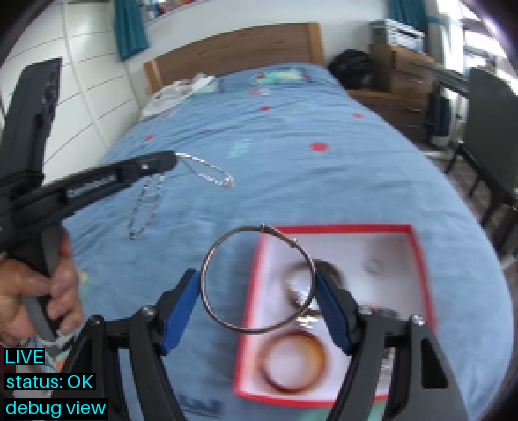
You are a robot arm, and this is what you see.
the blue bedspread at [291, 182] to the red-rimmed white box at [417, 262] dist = 25.2cm
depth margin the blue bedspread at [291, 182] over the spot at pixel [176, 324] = 28.2cm
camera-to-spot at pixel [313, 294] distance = 10.8cm
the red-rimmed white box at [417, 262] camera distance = 18.1cm
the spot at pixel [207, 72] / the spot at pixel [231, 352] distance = 182.6cm
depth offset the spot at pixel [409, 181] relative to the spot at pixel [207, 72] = -102.5cm
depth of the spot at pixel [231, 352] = 18.2cm
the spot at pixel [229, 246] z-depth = 27.6cm
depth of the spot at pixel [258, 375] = 16.0cm
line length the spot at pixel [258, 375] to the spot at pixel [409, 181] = 39.7cm
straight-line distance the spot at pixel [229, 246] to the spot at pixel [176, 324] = 20.2cm
